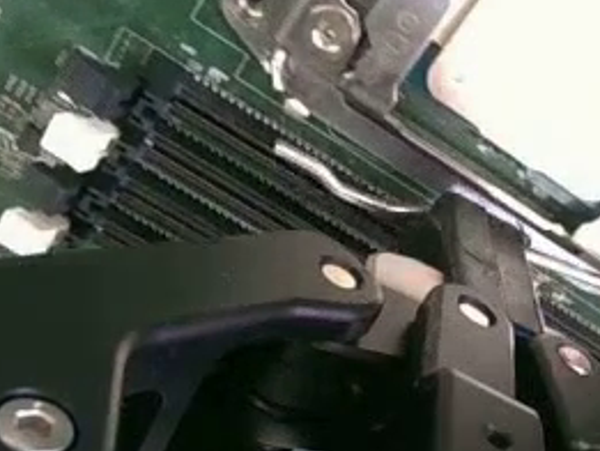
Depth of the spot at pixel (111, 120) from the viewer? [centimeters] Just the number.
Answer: 15.4
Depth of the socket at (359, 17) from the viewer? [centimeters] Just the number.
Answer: 14.7
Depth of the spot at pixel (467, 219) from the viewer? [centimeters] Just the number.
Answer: 14.8
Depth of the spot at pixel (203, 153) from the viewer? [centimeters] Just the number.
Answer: 16.3
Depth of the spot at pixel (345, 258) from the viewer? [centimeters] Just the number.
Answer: 11.7
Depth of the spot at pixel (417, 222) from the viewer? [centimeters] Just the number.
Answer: 16.0
